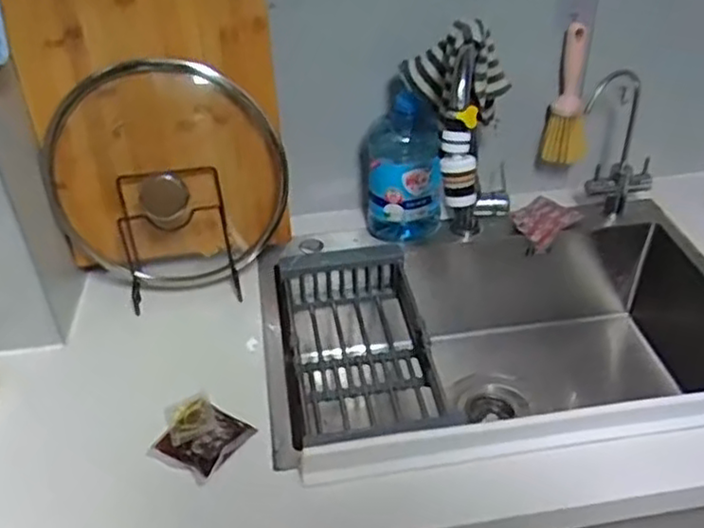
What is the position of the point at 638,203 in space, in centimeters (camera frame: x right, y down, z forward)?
(46.9, -9.9, 115.2)

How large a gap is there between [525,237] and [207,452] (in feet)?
1.931

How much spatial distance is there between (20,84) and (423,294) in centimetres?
66.5

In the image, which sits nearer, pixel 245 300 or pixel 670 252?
pixel 245 300

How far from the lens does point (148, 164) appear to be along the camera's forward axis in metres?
0.948

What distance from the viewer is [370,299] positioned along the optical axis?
112.5 cm

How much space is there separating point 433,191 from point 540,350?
0.369 metres

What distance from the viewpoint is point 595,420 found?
2.589 ft

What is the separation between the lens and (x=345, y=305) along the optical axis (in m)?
1.119

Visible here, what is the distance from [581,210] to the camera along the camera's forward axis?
1133 millimetres

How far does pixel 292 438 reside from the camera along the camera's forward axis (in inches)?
31.83

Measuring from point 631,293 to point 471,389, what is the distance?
1.134 ft

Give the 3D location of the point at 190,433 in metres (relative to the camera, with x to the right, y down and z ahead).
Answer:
(-0.180, 0.189, 0.799)

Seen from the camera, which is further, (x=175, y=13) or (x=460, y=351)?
(x=460, y=351)

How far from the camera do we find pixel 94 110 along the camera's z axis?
897mm

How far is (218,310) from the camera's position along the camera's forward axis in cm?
100.4

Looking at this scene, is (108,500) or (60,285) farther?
(60,285)

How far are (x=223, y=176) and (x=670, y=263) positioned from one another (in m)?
0.733

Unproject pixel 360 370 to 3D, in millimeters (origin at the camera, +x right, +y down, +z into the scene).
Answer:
(12, 150, 1007)

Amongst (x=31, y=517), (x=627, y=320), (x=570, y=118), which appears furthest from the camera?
(x=627, y=320)

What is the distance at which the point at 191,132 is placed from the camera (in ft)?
3.063

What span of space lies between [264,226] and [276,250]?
5.5cm

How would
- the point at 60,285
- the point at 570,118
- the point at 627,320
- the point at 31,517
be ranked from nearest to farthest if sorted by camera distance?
the point at 31,517
the point at 60,285
the point at 570,118
the point at 627,320
